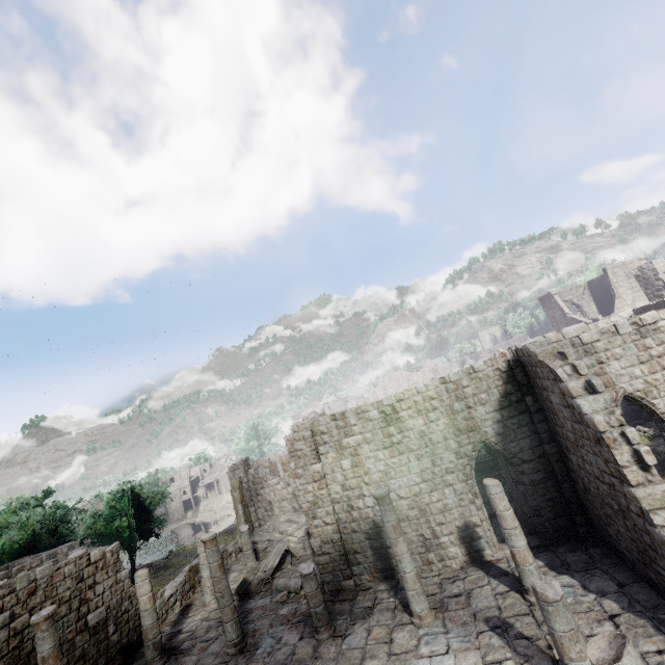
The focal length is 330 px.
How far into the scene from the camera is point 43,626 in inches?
392

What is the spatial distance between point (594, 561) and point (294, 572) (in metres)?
13.0

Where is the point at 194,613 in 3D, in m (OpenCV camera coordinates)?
(-6.62, 13.52, 16.00)

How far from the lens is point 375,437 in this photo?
14328 mm

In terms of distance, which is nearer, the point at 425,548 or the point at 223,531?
the point at 425,548

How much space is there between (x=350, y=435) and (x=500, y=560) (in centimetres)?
701

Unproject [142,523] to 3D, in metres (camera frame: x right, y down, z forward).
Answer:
(-17.97, 18.07, 31.52)

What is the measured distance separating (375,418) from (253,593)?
1080cm

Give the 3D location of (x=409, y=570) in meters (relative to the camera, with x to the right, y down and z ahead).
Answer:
(2.45, 7.55, 10.53)

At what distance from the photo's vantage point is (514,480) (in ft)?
43.1

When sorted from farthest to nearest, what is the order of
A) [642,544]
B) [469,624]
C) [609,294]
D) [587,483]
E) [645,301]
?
[609,294] → [645,301] → [587,483] → [469,624] → [642,544]

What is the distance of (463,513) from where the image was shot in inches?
513

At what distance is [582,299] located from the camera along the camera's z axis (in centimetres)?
3362

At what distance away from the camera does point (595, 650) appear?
3.96m

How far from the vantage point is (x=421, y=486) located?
13.6m

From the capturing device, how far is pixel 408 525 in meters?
13.5

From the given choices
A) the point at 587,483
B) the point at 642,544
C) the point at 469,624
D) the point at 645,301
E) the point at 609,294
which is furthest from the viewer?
the point at 609,294

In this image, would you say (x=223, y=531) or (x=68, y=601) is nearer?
(x=68, y=601)

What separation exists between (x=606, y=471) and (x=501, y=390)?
482cm

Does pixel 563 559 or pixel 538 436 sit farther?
pixel 538 436

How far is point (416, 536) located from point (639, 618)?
682 cm

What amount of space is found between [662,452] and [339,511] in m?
15.4

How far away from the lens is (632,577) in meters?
9.31
